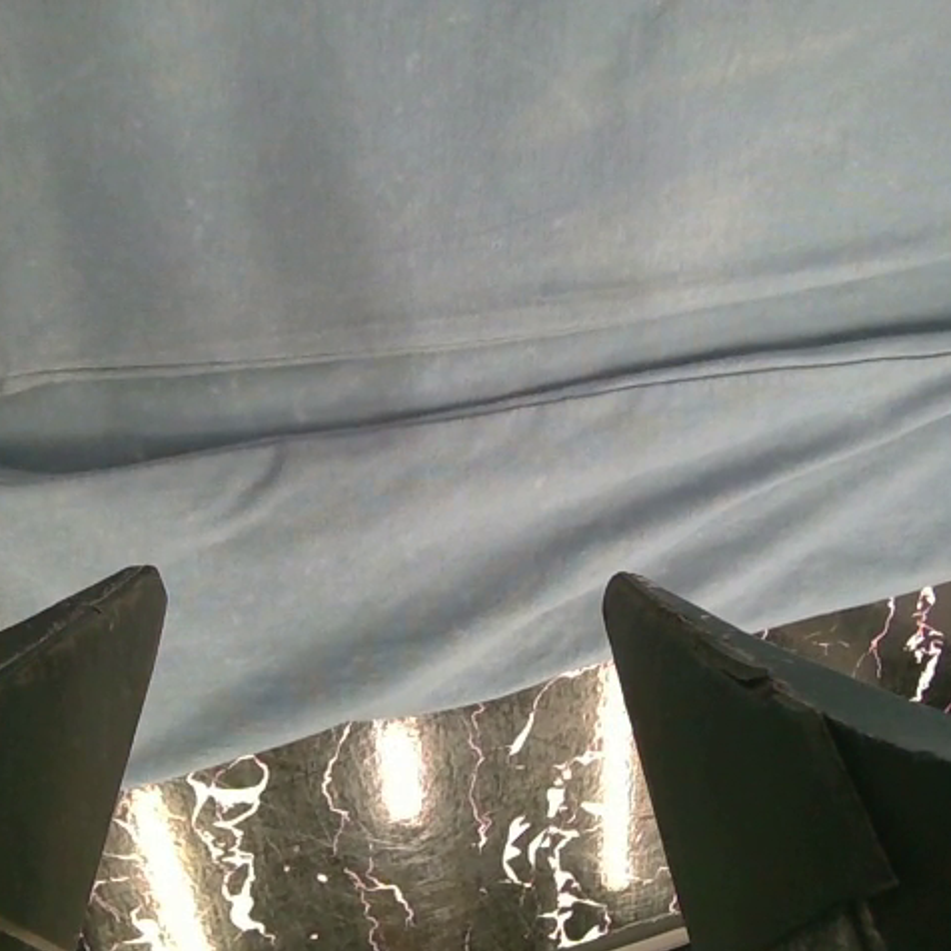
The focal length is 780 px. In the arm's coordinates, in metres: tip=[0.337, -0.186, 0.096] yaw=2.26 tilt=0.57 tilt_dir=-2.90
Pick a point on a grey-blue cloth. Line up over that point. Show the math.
Grey-blue cloth: at (392, 320)
Spot straight below the gripper: (307, 456)
Gap right in the image ≈ 0.025 m
Gap up in the image ≈ 0.038 m
Image right, in the arm's axes = (cos(yaw), sin(yaw)) = (cos(2.26), sin(2.26)) = (-0.636, 0.772)
Image up, in the arm's axes = (-sin(yaw), cos(yaw)) = (-0.772, -0.636)
Move = gap right × image right + gap up × image up = 0.025 × (-0.636, 0.772) + 0.038 × (-0.772, -0.636) = (-0.045, -0.005) m
Goal = tip + move = (0.337, -0.186) + (-0.045, -0.005) = (0.292, -0.191) m
Distance to move = √((-0.045)² + (-0.005)²) = 0.045 m
Already lined up (within 0.02 m)? 0.045 ≥ 0.02, so no
